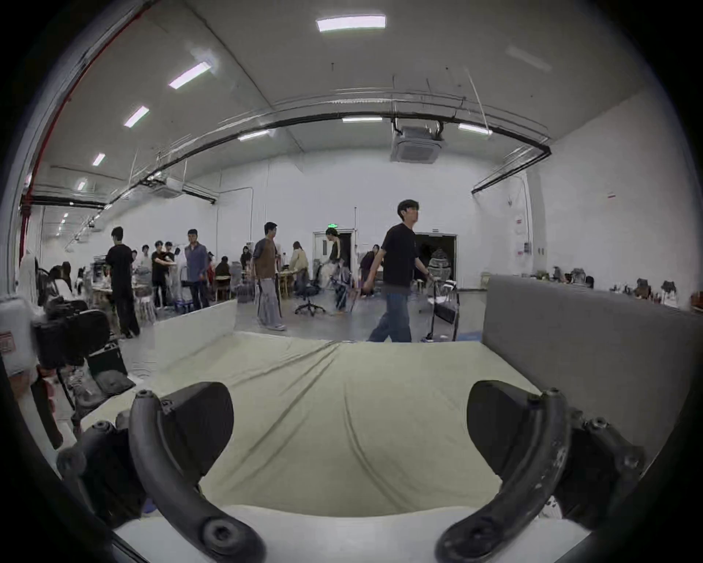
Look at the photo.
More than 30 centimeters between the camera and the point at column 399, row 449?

Yes

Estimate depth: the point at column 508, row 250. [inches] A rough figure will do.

253 inches

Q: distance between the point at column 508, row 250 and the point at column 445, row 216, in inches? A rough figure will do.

115 inches

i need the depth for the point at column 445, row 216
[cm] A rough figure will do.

668 centimeters

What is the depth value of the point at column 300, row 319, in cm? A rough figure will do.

391 centimeters

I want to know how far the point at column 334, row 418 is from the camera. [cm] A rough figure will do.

68 centimeters

